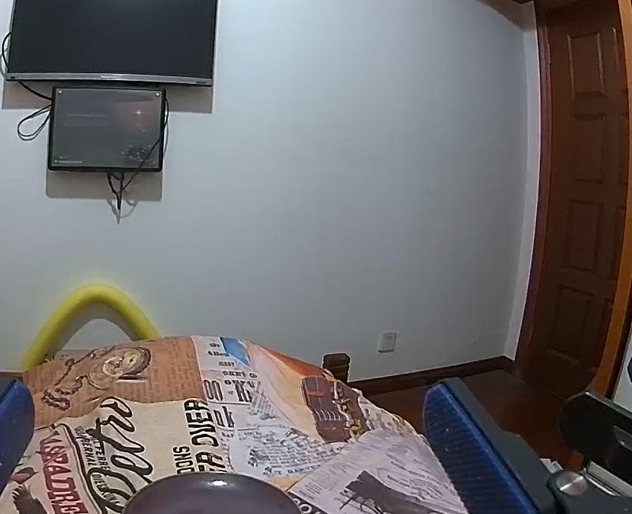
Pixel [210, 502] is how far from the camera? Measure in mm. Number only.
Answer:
477
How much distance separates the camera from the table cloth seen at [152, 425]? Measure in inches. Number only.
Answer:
25.3
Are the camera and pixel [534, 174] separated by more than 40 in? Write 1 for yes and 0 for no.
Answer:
1
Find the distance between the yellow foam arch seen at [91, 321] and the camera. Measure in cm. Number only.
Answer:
153.0
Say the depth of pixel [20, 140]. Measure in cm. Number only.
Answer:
133.8
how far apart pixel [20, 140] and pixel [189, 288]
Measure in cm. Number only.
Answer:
82.3
